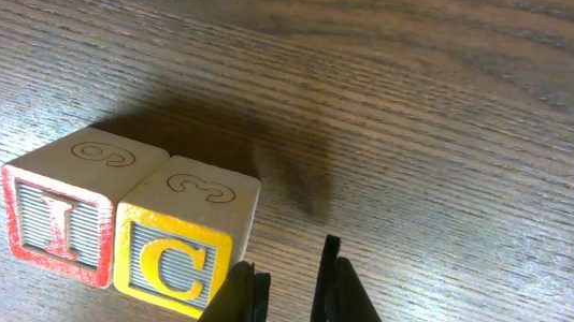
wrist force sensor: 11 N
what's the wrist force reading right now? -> The wrist force sensor reads 11 N.
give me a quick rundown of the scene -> Two toy letter blocks sit side by side on a dark wood surface at the left, one with a red border and one with a yellow border. The dark gripper tips poke in at the bottom, and the rest of the surface is clear.
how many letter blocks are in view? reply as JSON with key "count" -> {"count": 2}
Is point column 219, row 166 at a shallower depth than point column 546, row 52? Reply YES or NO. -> NO
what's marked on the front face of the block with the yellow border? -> It has a raised yellow letter C on a ridged grey background.
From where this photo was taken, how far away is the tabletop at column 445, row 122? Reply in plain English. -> Looks like 9.2 centimetres.
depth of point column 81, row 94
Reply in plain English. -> Estimated at 10.3 centimetres.
